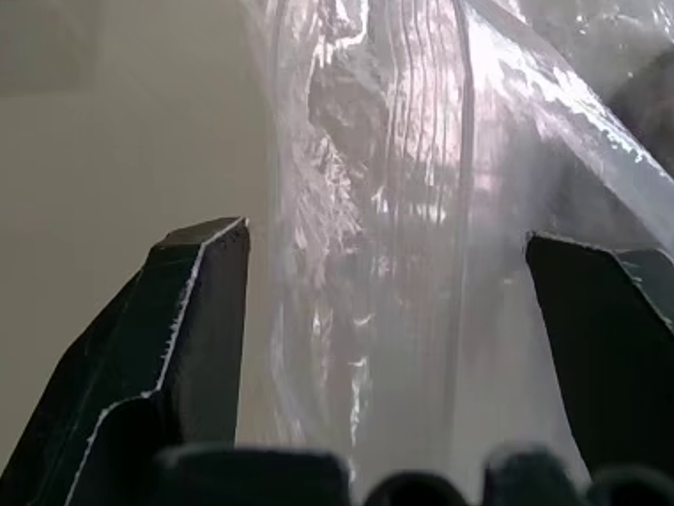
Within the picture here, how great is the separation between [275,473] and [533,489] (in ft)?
0.07

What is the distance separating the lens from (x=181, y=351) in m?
0.07

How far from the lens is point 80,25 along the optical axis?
24.9 centimetres

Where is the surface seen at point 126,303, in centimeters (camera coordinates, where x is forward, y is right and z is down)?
(7.4, -2.2, 0.5)

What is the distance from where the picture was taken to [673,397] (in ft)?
0.22

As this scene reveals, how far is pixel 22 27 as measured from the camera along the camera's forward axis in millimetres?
248

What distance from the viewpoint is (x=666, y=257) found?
0.08 m

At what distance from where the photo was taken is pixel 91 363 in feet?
0.22

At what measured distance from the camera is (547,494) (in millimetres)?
58

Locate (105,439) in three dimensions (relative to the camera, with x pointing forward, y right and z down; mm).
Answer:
(62, -20, 16)

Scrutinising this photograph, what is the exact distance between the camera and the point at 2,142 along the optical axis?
0.23 metres

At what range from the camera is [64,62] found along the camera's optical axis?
243mm

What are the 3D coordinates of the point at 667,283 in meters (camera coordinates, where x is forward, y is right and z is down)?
(0.075, 0.036, 0.003)
